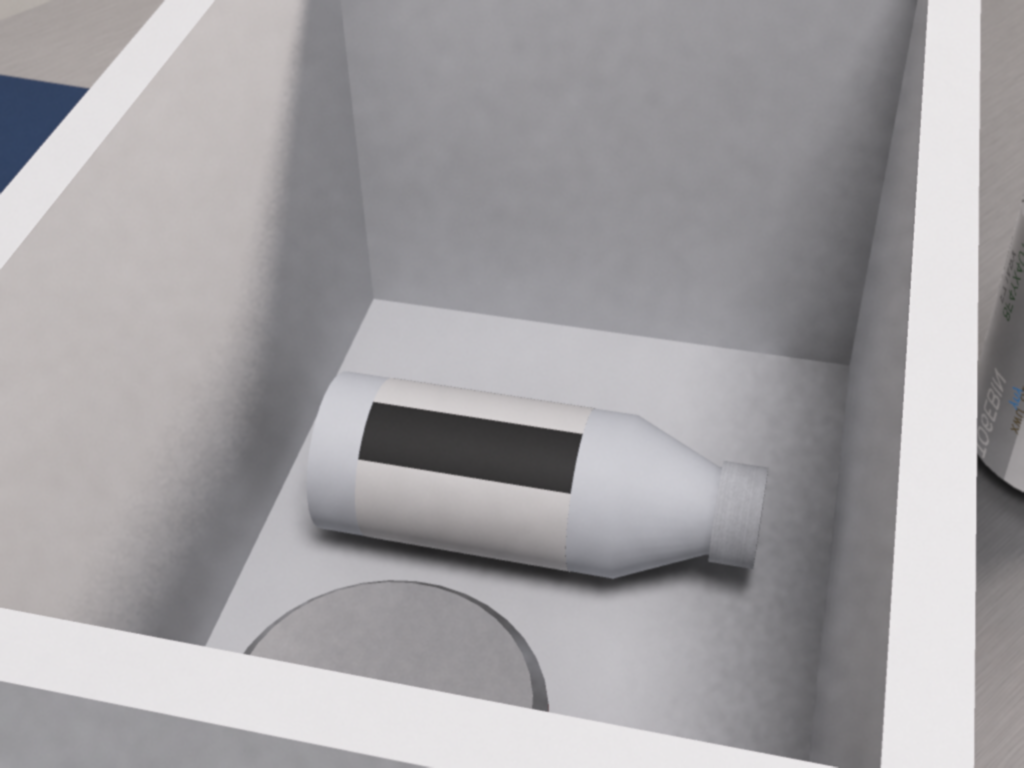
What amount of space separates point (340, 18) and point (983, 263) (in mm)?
262

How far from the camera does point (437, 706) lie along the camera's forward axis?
8.23 inches

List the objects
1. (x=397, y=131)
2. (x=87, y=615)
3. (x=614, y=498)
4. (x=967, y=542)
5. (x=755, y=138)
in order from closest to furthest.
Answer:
1. (x=967, y=542)
2. (x=87, y=615)
3. (x=614, y=498)
4. (x=755, y=138)
5. (x=397, y=131)

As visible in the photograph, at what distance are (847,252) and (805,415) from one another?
2.24 inches

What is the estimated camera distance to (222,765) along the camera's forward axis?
21.5cm

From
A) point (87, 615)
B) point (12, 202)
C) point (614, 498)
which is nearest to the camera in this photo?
point (12, 202)

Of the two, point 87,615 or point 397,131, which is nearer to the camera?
point 87,615

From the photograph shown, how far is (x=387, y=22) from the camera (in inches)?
18.07

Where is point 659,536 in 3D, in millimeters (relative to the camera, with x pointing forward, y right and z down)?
(412, 42, 43)

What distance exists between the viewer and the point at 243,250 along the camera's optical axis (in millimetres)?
409

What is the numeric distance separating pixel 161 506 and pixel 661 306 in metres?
0.20

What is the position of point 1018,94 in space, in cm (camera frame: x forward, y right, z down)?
(64.1, 22.4, -12.8)

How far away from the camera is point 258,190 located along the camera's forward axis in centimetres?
41.3

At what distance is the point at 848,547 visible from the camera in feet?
1.16

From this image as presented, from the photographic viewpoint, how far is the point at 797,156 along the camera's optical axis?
0.46 m

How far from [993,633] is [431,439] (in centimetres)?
17.5

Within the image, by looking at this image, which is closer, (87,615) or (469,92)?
(87,615)

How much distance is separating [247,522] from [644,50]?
0.19 m

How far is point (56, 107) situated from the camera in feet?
1.95

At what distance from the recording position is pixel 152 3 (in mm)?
718

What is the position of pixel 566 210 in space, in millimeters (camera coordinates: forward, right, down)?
(492, 19, -59)

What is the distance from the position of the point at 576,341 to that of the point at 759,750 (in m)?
0.18

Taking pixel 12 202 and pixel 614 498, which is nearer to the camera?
pixel 12 202
